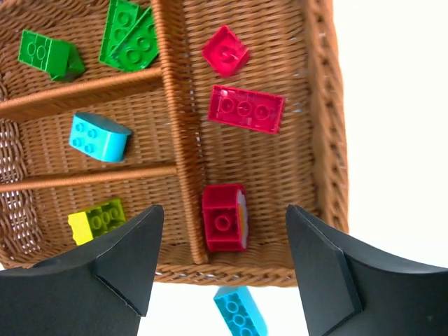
1. From which side should air be blown at the cyan brick seen at (100, 136) to move it toward the photo's middle, left or right?
[1] left [2] right
[1]
2. Suppose the left side of the image were blacked out. Would the part of the tray seen at (323, 105) be hidden?
[1] no [2] yes
[1]
3. Was the camera aimed too far right to have the tray seen at (323, 105) centred?
[1] yes [2] no
[2]
4. If a curtain were drawn across the photo starting from the left edge, would the yellow-green brick seen at (99, 219) be hidden before the centre is?
[1] no [2] yes
[2]
5. Scanning this photo from top to bottom, which of the yellow-green brick seen at (99, 219) or the cyan brick seen at (100, 136) do you reach last?
[1] the cyan brick [2] the yellow-green brick
[2]
6. Turn the image a quarter turn anticlockwise: which of the cyan brick seen at (100, 136) or the yellow-green brick seen at (99, 219) is then nearer the left-hand edge?
[1] the cyan brick [2] the yellow-green brick
[1]
